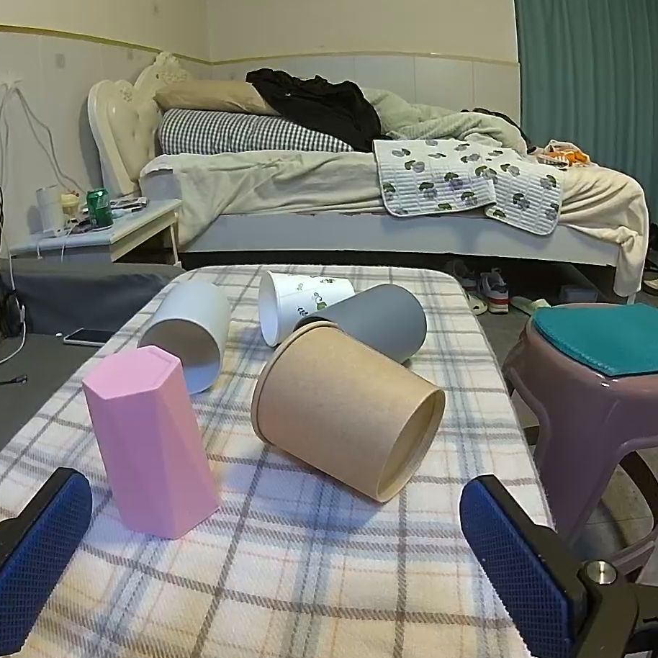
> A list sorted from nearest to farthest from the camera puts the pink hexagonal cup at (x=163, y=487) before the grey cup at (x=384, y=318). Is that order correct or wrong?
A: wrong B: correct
B
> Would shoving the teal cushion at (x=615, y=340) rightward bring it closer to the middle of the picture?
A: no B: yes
A
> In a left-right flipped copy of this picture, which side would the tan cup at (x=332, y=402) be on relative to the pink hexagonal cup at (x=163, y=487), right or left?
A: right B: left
B
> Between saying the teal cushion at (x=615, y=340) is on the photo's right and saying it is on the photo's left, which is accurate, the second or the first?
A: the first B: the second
A
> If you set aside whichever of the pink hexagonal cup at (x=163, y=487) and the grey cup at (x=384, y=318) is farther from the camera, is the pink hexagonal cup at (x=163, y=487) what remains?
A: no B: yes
B
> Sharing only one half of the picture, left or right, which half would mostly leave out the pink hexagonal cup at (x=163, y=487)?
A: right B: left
A
